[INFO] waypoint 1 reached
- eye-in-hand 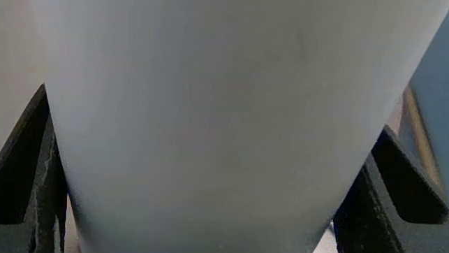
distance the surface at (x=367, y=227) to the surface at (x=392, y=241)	0.01 m
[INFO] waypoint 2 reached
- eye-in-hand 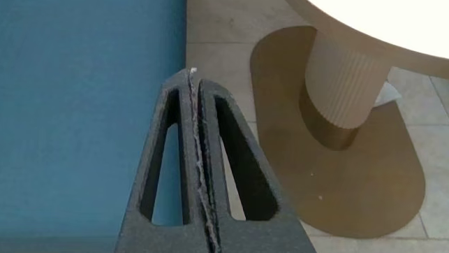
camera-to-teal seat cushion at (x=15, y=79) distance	0.65 m
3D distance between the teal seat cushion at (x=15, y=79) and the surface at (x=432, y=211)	0.99 m
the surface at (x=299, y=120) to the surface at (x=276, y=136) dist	0.09 m
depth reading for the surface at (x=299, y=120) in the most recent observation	1.29 m
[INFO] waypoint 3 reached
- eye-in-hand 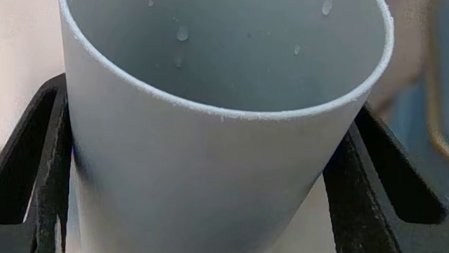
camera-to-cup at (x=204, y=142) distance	0.08 m
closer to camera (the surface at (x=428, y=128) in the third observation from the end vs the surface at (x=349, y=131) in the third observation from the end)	the surface at (x=349, y=131) in the third observation from the end
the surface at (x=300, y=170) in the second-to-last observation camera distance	1.19 m
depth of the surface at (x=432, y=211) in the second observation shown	1.17 m
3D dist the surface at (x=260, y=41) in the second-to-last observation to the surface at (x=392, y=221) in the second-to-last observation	0.66 m
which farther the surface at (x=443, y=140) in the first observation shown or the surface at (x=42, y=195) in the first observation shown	the surface at (x=443, y=140) in the first observation shown
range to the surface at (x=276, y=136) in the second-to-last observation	1.25 m
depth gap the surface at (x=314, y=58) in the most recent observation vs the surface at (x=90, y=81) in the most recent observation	0.04 m
